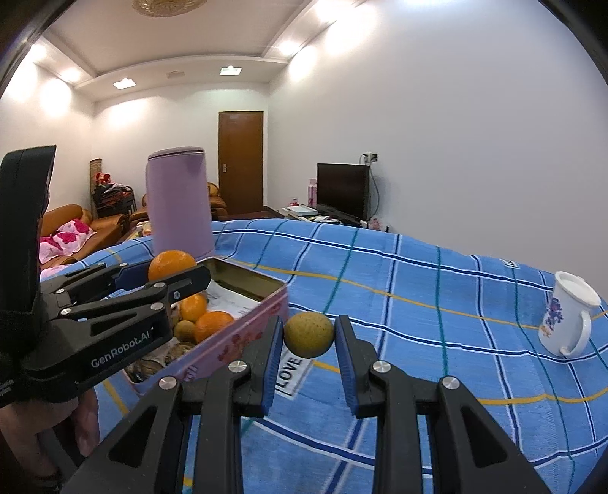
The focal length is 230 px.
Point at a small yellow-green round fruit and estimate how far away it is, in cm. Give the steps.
Position in the image: (309, 331)
Edge pixels: (309, 311), (309, 358)
Span in the image = 358 − 311 = 47 px
Real span ≈ 2.4 cm
Distance from the camera = focal length × real span / span in the image = 230 × 2.4 / 47 = 11.7 cm
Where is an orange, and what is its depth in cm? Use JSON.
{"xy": [167, 263], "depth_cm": 14.9}
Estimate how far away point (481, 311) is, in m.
0.28
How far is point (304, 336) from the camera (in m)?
0.11
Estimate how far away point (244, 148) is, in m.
3.98
